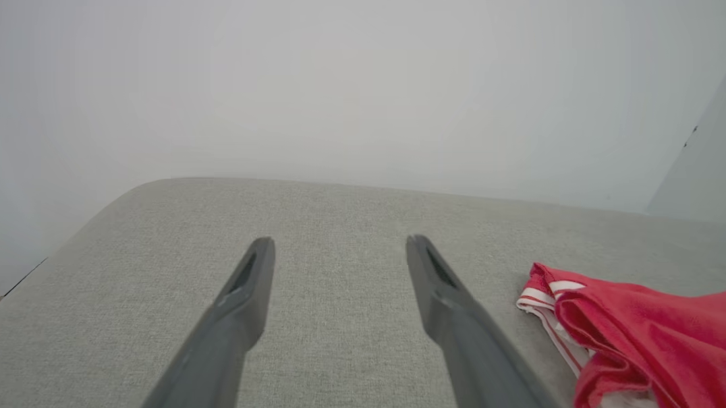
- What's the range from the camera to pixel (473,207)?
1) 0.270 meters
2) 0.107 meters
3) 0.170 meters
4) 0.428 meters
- 4
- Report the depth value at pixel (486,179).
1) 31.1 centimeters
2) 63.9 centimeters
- 2
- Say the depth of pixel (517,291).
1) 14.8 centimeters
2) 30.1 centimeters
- 2
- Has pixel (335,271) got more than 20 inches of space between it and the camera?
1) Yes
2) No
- 2
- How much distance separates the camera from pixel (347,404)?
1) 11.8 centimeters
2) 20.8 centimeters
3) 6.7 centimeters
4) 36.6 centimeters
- 2
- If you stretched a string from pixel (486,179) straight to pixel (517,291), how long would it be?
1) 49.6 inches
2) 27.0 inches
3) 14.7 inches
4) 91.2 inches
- 3
